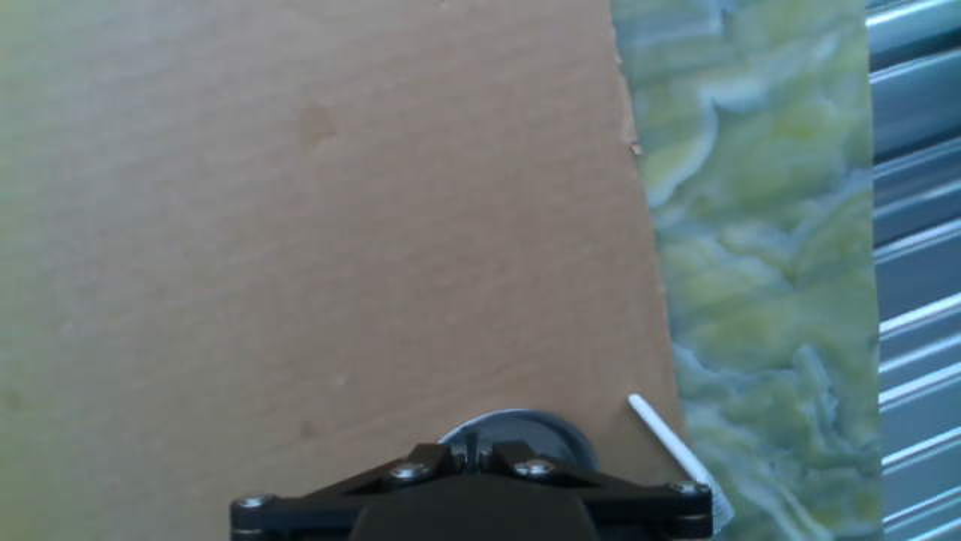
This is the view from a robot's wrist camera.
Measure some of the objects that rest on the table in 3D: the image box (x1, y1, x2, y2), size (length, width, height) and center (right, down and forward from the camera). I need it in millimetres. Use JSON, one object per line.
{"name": "white stick", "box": [629, 394, 712, 484], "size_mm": [6, 4, 56], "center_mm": [67, 59, 253]}

